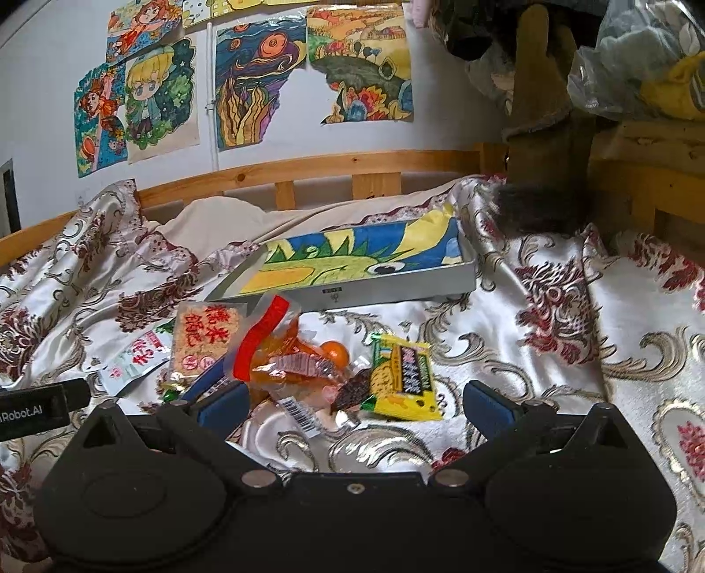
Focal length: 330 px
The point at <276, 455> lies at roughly 21 cm from the camera.
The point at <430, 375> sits 26 cm from the camera.
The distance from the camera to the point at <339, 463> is 19 cm.
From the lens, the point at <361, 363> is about 31 cm away.
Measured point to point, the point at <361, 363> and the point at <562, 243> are 32 cm apart.
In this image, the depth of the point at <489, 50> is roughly 44 cm.
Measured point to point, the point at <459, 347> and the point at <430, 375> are 6 cm apart.
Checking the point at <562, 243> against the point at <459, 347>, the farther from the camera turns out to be the point at <562, 243>.
